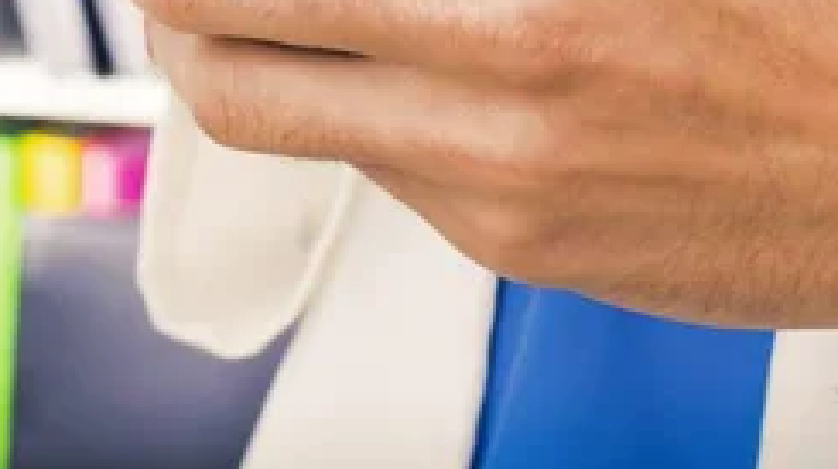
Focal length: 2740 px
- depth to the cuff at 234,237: 709 mm
